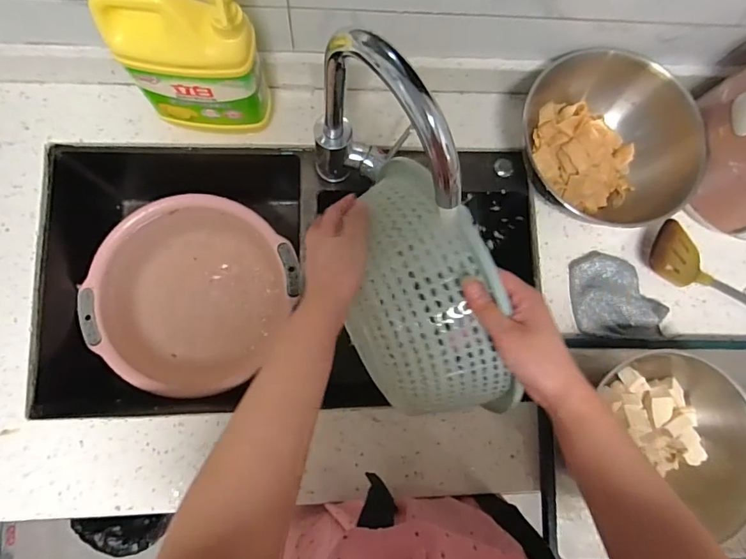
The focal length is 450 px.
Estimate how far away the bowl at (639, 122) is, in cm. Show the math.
Opposite edges: (524, 137), (706, 137)
Actual size ≈ 24.6 cm
Size in the image = 706 - 524 = 182 px
Distance = focal length * actual size / size in the image = 450 * 24.6 / 182 = 60.8 cm
